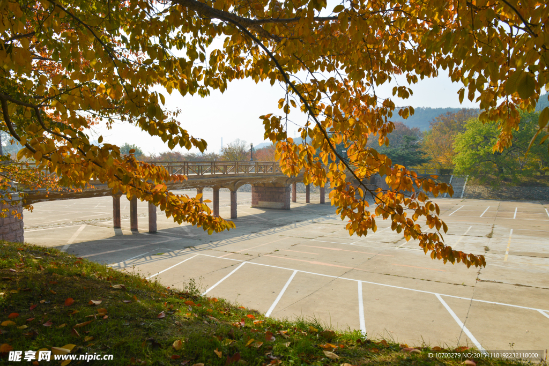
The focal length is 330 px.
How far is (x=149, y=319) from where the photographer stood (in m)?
4.77

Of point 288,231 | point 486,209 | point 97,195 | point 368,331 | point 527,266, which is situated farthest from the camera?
point 486,209

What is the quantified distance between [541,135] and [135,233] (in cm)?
4931

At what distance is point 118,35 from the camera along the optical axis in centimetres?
749

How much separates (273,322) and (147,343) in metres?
2.68

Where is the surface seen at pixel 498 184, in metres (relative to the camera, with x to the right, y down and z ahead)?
(35.41, 0.17, 51.88)

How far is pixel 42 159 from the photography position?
336 centimetres

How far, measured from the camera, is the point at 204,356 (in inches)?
149

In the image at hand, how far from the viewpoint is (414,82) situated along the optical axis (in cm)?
539

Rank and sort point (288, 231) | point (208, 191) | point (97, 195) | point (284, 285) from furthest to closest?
point (208, 191) > point (288, 231) > point (97, 195) > point (284, 285)

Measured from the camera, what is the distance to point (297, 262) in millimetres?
14719

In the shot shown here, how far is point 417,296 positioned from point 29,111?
10.9 m

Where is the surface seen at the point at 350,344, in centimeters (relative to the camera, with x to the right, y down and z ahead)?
(110, 233, 472)

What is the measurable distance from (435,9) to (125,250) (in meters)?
17.5

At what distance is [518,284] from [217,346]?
12.4 metres

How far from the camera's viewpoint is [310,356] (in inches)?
161

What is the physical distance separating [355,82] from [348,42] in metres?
0.62

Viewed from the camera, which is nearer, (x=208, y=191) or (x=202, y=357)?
(x=202, y=357)

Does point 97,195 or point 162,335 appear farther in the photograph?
point 97,195

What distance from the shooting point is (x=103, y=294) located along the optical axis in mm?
5430

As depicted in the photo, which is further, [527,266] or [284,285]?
[527,266]

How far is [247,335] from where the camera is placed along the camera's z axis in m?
4.63

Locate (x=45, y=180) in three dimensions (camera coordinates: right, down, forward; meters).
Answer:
(-8.42, -0.10, 12.07)
